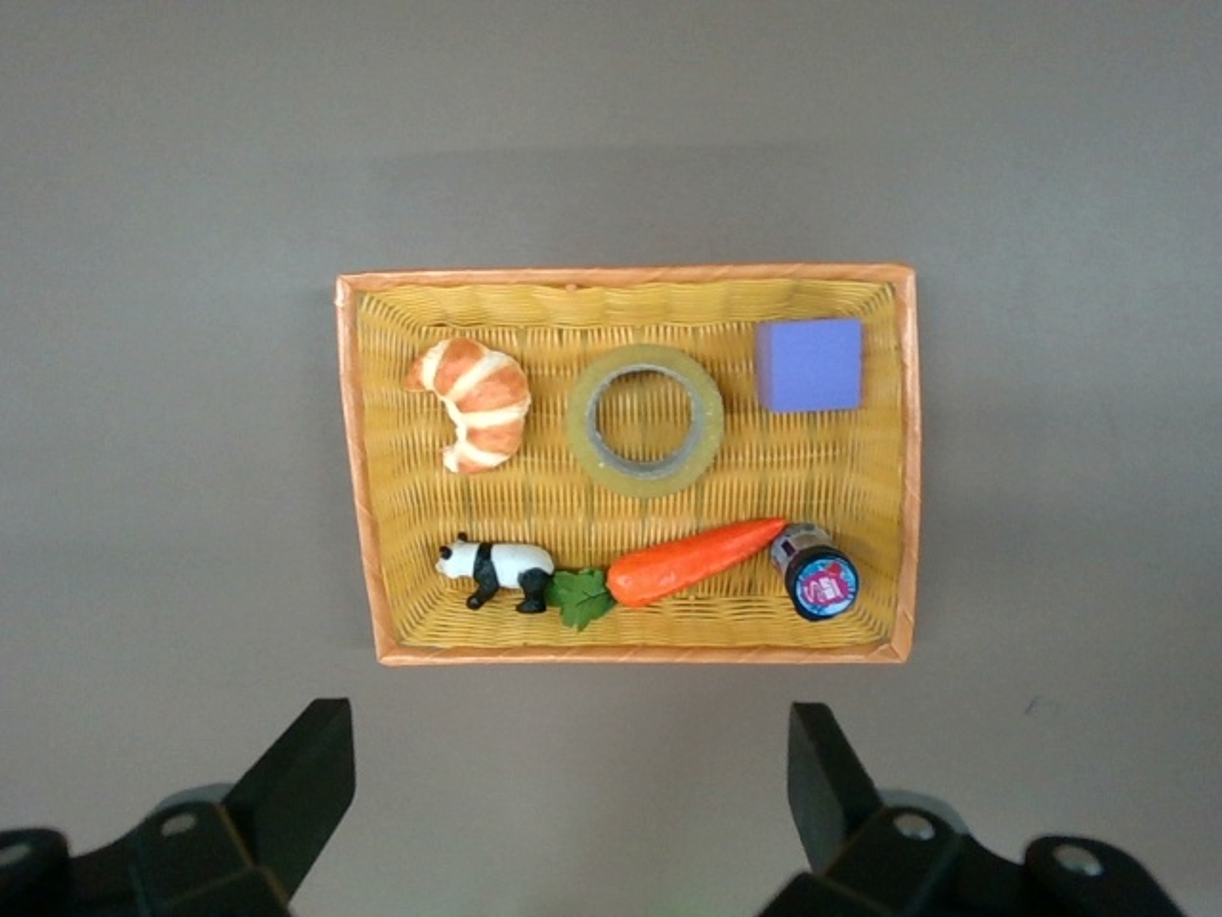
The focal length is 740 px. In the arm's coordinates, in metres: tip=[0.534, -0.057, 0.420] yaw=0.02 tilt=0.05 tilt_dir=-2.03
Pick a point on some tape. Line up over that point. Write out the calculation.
Tape: at (634, 478)
Spot straight below the gripper: (615, 483)
Offset right in the picture ≈ 0.014 m
Offset up in the picture ≈ 0.004 m
Picture right, in the arm's axes = (cos(yaw), sin(yaw)) = (cos(0.02), sin(0.02)) = (1.000, 0.020)
Picture up, in the arm's axes = (-sin(yaw), cos(yaw)) = (-0.020, 1.000)
Move = offset right * picture right + offset up * picture up = 0.014 * (1.000, 0.020) + 0.004 * (-0.020, 1.000) = (0.014, 0.004) m
Target = tip + move = (0.534, -0.057) + (0.014, 0.004) = (0.548, -0.053) m
Length of the move = sqrt(0.014^2 + 0.004^2) = 0.015 m
Already lined up (within 0.02 m)? 0.015 < 0.02, so yes
